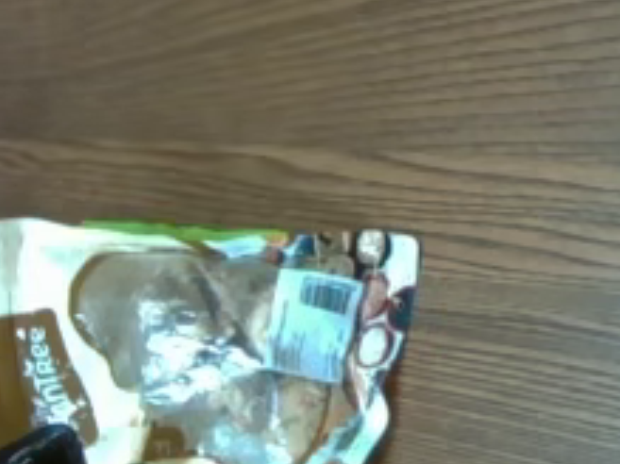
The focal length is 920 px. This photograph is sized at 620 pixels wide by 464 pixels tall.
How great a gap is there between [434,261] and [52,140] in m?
0.287

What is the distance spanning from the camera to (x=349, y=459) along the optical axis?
44.4 centimetres

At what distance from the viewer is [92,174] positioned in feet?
1.924

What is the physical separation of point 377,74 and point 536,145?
3.93 inches

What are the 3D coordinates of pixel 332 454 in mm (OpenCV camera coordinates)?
(13, 102, 447)

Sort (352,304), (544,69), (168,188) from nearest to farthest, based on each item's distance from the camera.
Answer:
(544,69), (352,304), (168,188)

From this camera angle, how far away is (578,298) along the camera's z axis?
1.269 feet

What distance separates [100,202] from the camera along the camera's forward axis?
0.577 m

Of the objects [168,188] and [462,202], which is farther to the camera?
[168,188]

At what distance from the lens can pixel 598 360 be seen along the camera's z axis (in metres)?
0.378

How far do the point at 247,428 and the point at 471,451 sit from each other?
0.360 ft

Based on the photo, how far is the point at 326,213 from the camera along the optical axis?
0.477 metres

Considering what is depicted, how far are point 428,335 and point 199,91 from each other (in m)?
0.206

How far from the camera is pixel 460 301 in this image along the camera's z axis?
423mm

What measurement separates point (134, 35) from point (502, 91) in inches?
10.09

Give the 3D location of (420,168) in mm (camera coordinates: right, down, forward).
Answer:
(54, -31, 446)

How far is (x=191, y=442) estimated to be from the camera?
0.465 m

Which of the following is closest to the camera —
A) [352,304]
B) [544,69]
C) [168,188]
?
[544,69]

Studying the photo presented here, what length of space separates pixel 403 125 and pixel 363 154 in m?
0.026

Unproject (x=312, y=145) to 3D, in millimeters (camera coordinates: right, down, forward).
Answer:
(3, -45, 488)

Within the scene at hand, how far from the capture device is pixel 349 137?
18.69 inches

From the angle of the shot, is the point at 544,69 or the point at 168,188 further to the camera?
the point at 168,188
